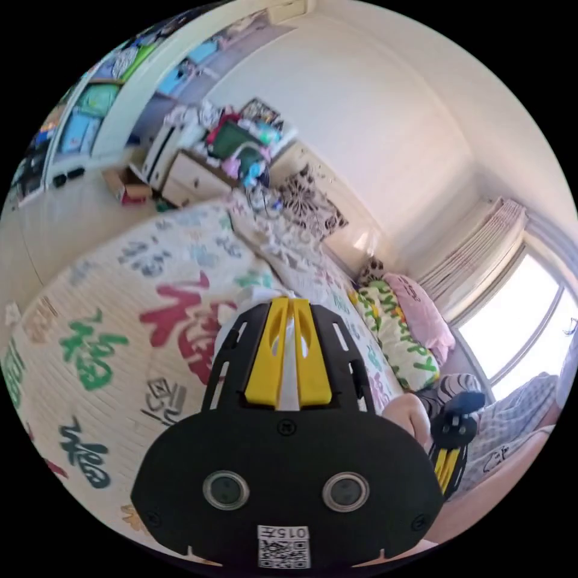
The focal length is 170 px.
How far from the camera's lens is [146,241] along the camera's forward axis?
32.0 centimetres

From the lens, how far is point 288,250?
1.01 metres

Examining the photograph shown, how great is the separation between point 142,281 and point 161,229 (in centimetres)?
20.7

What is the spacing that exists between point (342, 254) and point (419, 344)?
1.28 m

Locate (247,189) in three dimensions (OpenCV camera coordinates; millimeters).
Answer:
(-321, -783, 1102)

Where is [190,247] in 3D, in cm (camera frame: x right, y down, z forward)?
(-28.8, -13.3, 42.6)

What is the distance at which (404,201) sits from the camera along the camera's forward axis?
1610 millimetres

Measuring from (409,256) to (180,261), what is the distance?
8.660ft

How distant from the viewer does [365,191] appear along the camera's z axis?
158.6 cm

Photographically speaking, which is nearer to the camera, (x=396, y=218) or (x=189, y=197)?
(x=189, y=197)

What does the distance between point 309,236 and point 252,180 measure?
2.153ft

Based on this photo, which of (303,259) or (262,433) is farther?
(303,259)

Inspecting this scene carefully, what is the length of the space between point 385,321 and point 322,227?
3.143ft

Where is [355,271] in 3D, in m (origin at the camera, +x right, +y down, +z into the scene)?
(0.815, -0.276, 2.020)

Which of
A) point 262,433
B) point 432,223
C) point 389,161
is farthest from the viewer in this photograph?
point 432,223

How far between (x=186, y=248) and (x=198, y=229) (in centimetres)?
13.3

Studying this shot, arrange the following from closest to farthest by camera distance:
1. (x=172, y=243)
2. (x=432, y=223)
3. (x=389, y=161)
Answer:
(x=172, y=243), (x=389, y=161), (x=432, y=223)

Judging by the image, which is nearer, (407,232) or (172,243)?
(172,243)

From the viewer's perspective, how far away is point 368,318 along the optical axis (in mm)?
1179

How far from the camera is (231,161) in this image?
102.1 centimetres

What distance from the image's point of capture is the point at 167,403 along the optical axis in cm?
17.8

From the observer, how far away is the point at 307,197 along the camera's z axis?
126.2 cm

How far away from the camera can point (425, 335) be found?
1.06m
